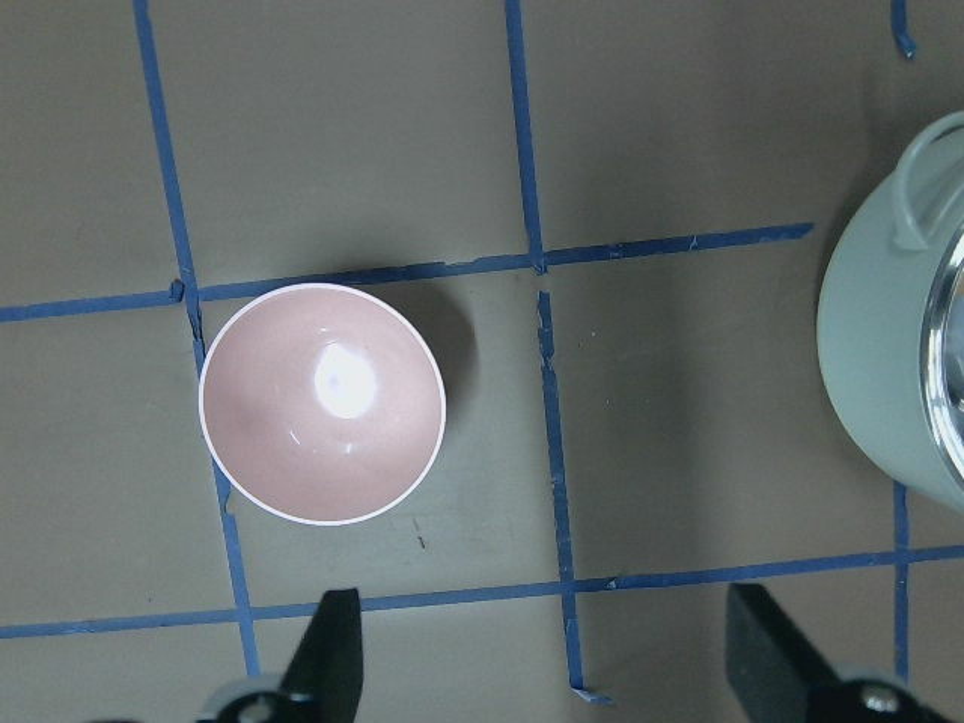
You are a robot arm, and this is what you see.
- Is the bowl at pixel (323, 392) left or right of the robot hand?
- left
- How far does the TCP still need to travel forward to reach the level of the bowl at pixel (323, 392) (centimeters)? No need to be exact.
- about 32 cm
